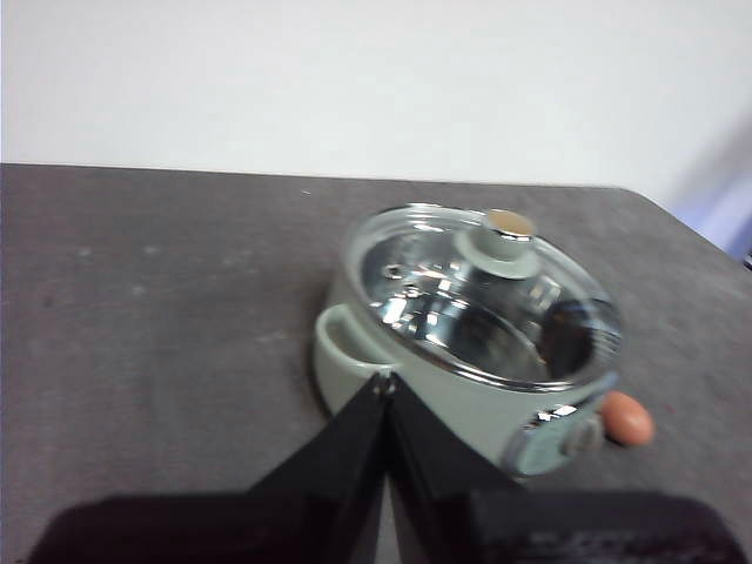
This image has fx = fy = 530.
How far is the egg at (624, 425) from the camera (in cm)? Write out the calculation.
True span ≈ 4.4 cm
Endpoints: (617, 441), (637, 401)
Apparent span = √((637 - 617)² + (441 - 401)²) = 45 px
Distance = focal length × true span / apparent span = 530 × 4.4 / 45 = 51.8 cm
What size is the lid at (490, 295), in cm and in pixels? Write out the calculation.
True span ≈ 23.1 cm
Endpoints: (352, 236), (617, 350)
Apparent span = √((617 - 352)² + (350 - 236)²) = 288 px
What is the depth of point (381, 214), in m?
0.480
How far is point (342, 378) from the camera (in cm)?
40.3
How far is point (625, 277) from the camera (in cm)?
80.2
